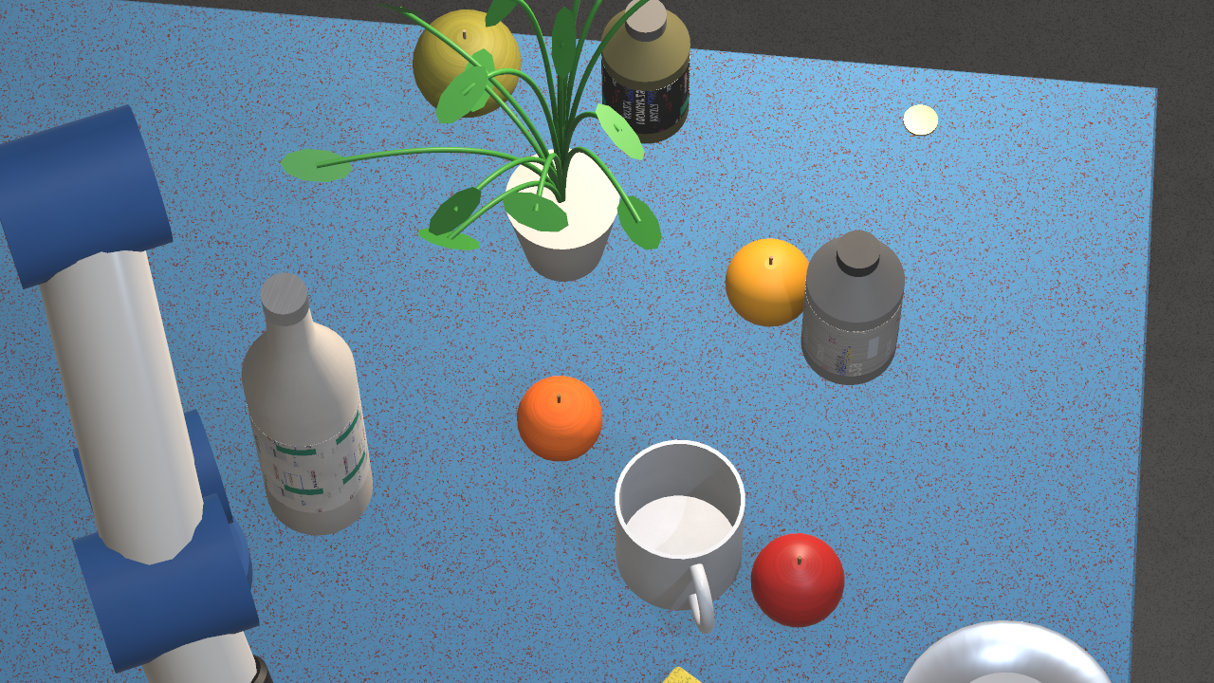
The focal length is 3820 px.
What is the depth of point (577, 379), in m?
2.701
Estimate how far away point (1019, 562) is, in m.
2.681
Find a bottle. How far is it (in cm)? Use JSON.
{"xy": [648, 71], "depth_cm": 274.8}
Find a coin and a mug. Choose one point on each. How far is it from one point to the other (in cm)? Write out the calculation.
Coin: pixel (920, 119), depth ≈ 283.8 cm
Mug: pixel (680, 526), depth ≈ 269.1 cm
Difference across the image ≈ 34.7 cm
Depth difference = 283.8 - 269.1 = 14.7 cm
Distance = sqrt(difference across the image^2 + depth difference^2) = sqrt(34.7^2 + 14.7^2) = 37.7 cm
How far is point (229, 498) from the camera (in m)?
2.708
